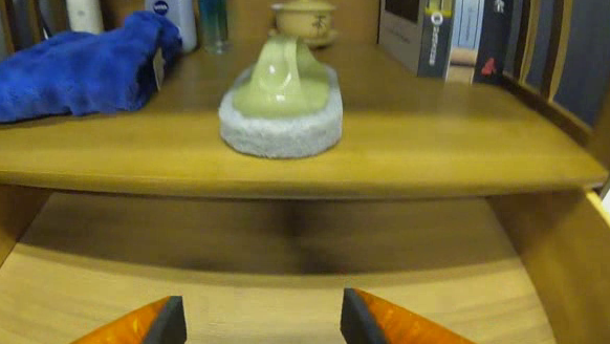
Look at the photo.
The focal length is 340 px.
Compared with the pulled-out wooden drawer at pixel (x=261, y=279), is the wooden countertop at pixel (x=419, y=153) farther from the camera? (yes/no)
No
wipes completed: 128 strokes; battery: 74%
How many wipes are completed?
128 strokes
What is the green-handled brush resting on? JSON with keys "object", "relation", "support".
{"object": "green-handled brush", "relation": "on", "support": "wooden surface"}
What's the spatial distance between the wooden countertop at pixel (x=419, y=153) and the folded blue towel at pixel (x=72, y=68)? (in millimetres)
259 mm
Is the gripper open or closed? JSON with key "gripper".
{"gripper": "open"}
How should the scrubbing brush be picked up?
Grip it by its raised green handle and lift it straight up.
